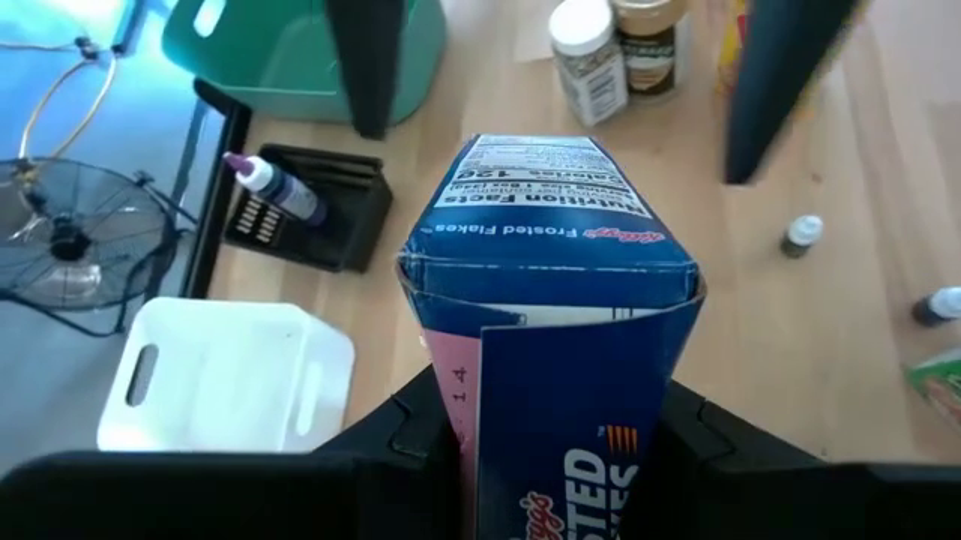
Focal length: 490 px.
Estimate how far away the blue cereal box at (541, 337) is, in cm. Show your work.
Physical size ≈ 3.5 cm
Opposite edges: (424, 337), (686, 337)
Size in pixels = 686 - 424 = 262 px
Depth = focal length × physical size / size in pixels = 490 × 3.5 / 262 = 6.5 cm
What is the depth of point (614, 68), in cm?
38.2
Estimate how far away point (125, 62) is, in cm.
237.5
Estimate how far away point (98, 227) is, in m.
1.508
